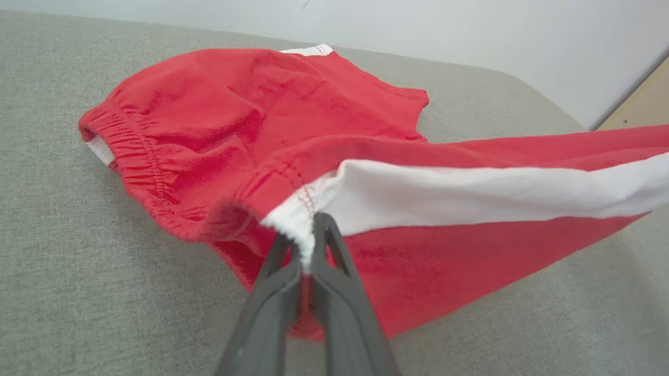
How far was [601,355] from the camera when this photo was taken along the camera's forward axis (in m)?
0.25

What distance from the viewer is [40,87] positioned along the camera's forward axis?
0.690 feet

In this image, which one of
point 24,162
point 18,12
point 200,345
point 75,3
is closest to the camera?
point 200,345

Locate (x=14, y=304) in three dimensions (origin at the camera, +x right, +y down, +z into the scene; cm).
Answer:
(-13.2, 4.8, 12.9)

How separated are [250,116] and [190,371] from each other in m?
0.15

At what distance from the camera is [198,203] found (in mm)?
159

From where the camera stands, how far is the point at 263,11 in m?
0.55

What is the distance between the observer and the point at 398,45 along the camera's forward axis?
722 millimetres

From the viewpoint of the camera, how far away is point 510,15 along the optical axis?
0.80 m

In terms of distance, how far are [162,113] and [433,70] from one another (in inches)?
16.81

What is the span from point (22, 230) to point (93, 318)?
0.06 m

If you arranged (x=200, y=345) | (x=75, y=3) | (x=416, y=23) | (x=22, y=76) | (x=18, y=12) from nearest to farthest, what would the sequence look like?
(x=200, y=345) → (x=22, y=76) → (x=18, y=12) → (x=75, y=3) → (x=416, y=23)

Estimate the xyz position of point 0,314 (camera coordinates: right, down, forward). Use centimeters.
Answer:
(-13.4, 5.1, 12.5)

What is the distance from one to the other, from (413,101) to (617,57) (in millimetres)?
1173

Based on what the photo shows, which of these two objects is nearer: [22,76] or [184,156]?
[184,156]

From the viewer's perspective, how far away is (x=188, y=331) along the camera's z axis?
0.15 meters

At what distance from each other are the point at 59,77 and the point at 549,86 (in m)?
1.23

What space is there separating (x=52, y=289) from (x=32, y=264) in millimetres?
16

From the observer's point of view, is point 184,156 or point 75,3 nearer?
point 184,156

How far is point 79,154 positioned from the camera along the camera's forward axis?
0.606 ft

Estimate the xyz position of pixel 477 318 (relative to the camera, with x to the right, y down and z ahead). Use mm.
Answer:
(87, 80, 223)

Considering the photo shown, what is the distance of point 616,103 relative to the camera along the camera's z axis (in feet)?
4.69

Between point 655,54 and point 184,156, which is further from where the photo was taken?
point 655,54
